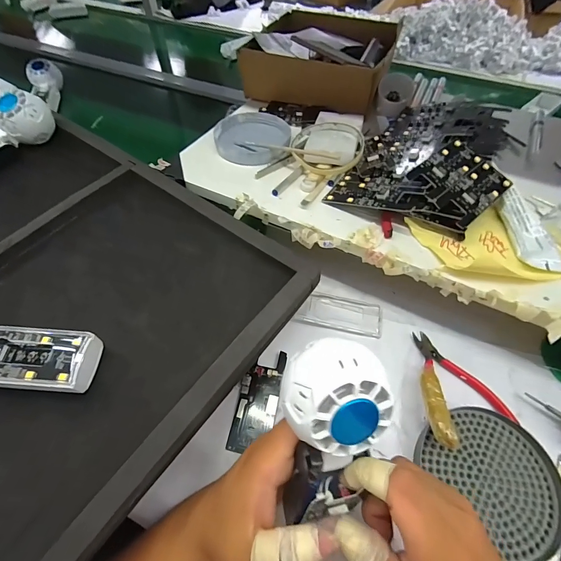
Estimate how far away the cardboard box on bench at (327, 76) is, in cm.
52.0
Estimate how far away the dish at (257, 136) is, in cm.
43.2
